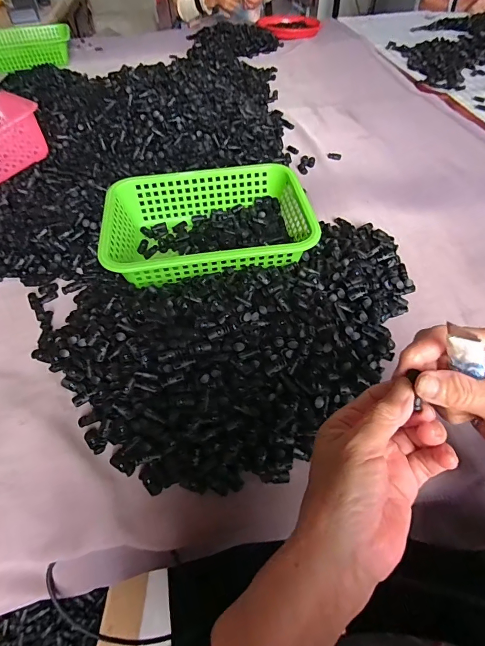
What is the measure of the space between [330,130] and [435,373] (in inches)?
32.22

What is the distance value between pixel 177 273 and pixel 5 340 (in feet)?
0.808

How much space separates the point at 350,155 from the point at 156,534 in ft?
2.564

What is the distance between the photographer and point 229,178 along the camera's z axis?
62.2 cm

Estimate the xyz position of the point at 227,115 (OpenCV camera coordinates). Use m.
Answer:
(-0.031, -0.421, 0.747)

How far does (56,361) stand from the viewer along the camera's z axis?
0.450 m

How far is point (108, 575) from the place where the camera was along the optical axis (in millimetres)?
416

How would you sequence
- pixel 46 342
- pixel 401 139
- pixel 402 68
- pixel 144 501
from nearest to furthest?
pixel 144 501 < pixel 46 342 < pixel 401 139 < pixel 402 68

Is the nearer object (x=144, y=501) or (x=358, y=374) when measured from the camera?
(x=144, y=501)

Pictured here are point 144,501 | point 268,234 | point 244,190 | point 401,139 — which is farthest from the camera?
point 401,139

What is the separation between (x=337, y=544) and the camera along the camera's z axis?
198mm

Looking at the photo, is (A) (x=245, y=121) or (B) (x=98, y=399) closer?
(B) (x=98, y=399)

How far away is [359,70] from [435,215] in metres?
0.877

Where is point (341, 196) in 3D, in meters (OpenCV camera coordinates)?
(0.187, -0.239, 0.700)

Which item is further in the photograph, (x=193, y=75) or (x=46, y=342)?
(x=193, y=75)

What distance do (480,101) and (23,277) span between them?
1.204m

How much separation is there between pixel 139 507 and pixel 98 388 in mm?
136

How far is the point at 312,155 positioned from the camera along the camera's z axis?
0.799 metres

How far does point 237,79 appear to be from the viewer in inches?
41.32

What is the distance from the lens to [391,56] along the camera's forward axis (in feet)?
4.373

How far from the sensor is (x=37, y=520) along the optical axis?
0.359 m

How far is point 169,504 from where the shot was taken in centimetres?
37.7

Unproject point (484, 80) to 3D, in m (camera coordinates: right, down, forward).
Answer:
(0.738, -0.738, 1.129)
